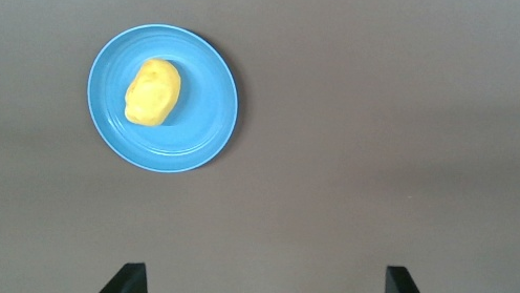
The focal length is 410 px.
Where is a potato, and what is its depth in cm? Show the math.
Pixel: (153, 91)
Edge pixels: (134, 123), (172, 64)
Span in pixels = √((172 - 134)² + (123 - 64)²) = 70 px
Physical span ≈ 8.8 cm
Depth = focal length · physical span / span in pixels = 410 · 8.8 / 70 = 51.5 cm
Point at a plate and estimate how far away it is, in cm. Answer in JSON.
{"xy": [209, 109], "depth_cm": 54.7}
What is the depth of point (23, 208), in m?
0.60
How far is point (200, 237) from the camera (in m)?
0.61
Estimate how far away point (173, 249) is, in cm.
61.2
